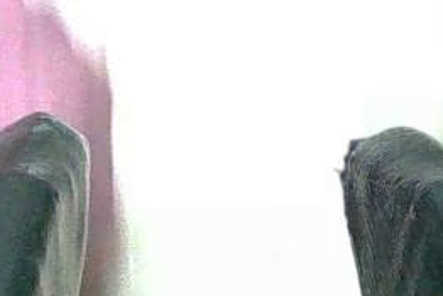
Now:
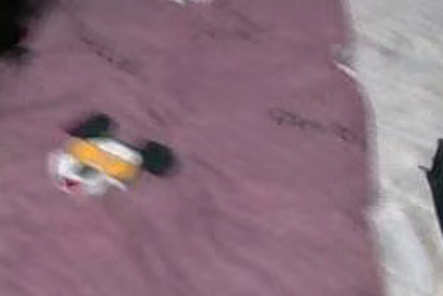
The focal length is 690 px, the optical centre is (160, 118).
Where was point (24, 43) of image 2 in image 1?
out of view
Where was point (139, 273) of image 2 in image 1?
out of view
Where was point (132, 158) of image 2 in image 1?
out of view
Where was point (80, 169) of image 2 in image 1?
out of view
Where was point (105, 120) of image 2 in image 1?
out of view
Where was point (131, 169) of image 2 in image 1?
out of view
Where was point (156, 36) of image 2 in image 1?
out of view
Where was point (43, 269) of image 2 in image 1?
out of view
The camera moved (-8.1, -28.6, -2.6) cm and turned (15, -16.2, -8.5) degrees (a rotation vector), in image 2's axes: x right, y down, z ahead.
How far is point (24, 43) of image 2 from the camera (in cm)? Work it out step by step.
Match in image 1: out of view, so can't triangulate
Depth by eye ≈ 98.7 cm
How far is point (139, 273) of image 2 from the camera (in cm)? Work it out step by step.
Match in image 1: out of view, so can't triangulate
Depth by eye ≈ 56.3 cm
